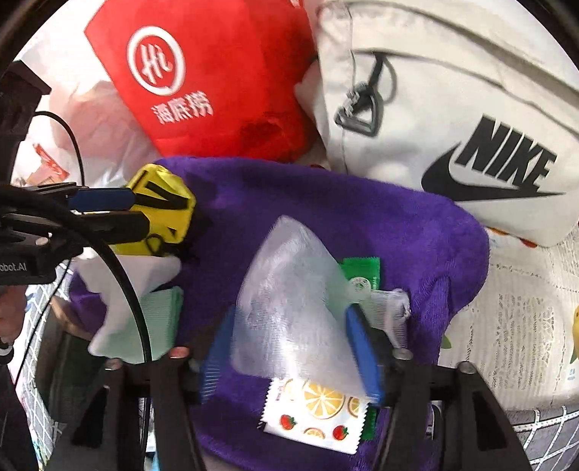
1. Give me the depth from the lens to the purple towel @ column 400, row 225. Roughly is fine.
16 cm
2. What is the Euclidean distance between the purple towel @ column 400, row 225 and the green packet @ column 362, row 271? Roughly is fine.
4 cm
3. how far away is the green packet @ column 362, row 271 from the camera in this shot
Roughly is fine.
16 cm
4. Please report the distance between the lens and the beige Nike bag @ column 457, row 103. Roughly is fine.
11 cm
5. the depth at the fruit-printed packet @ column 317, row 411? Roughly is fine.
11 cm
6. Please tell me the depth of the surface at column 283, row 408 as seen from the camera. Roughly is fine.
11 cm
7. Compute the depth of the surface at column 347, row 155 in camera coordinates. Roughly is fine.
17 cm
